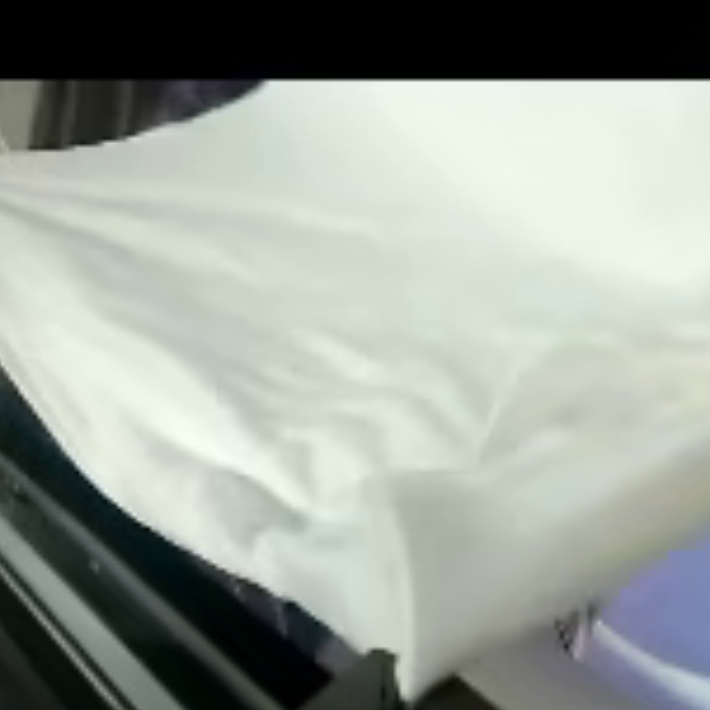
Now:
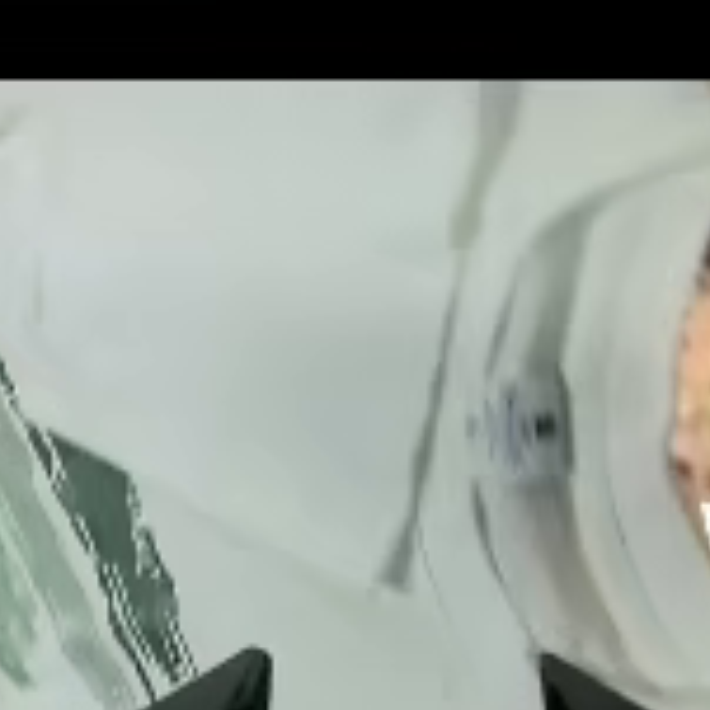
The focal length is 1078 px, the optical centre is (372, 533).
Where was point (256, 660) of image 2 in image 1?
on the gripper
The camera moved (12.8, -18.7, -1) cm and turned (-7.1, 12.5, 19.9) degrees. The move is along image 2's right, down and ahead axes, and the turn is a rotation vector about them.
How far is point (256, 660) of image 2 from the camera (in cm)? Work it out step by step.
Match in image 1: it moves with the camera, so can't triangulate
Depth by eye ≈ 16.0 cm
